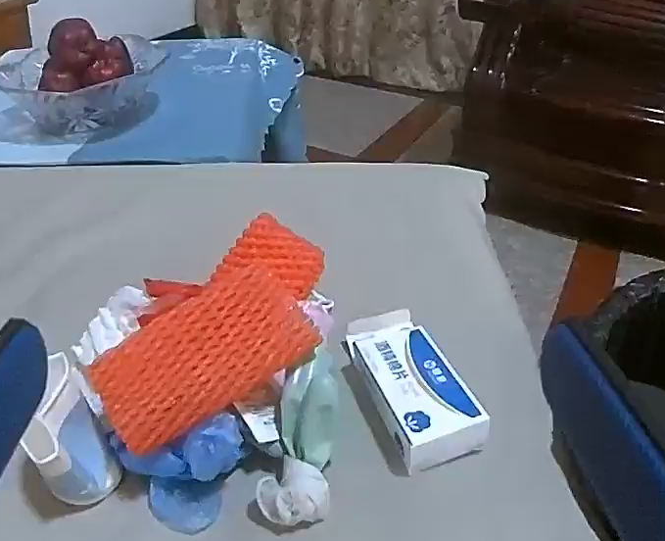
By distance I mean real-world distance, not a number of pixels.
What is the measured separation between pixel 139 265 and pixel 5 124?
466 mm

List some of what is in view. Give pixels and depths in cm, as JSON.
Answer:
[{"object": "tissue wad", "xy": [292, 499], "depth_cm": 33.0}, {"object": "white cup", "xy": [76, 450], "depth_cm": 32.9}, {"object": "white-and-blue box", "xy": [419, 391], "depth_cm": 38.9}]

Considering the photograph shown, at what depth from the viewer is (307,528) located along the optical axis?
0.34 meters

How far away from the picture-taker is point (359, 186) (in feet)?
2.20

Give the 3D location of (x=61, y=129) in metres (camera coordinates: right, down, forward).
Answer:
(-0.384, -0.189, 0.774)

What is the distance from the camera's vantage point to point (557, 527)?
13.02 inches

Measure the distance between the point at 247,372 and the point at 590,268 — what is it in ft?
4.02

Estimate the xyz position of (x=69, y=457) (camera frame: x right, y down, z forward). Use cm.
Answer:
(-14.5, 11.1, 30.8)

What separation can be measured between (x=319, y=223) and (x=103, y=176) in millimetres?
276

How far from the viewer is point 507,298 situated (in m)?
0.52

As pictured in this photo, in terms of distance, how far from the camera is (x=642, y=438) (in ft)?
0.26

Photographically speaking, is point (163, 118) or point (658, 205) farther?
point (658, 205)

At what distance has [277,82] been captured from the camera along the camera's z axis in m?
1.14

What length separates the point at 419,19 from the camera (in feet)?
7.25

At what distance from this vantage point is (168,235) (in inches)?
23.04

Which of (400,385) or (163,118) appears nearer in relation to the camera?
(400,385)

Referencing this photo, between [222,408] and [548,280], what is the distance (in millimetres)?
1151

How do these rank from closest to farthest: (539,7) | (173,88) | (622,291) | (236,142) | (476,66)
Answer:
(622,291), (236,142), (173,88), (476,66), (539,7)
